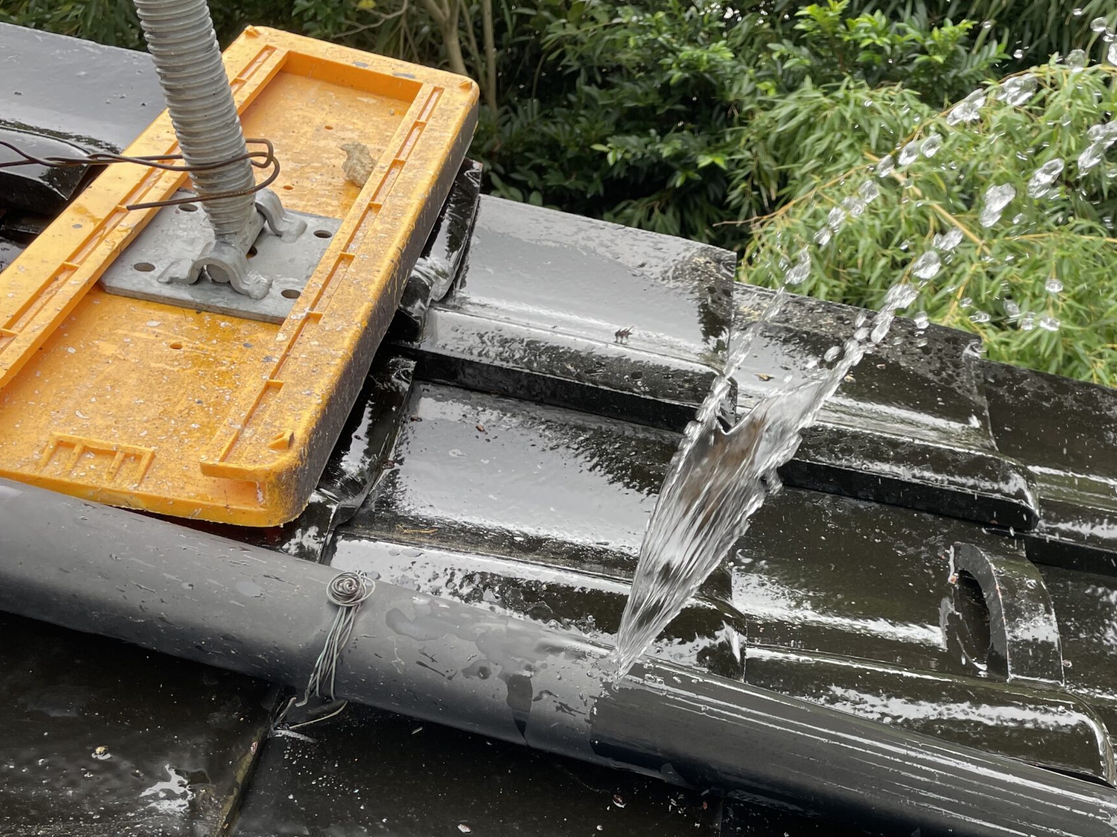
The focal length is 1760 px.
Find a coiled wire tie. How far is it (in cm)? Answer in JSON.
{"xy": [328, 655], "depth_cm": 93.9}
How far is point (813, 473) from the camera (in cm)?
122.3
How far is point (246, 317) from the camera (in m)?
1.09
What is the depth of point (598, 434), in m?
1.19
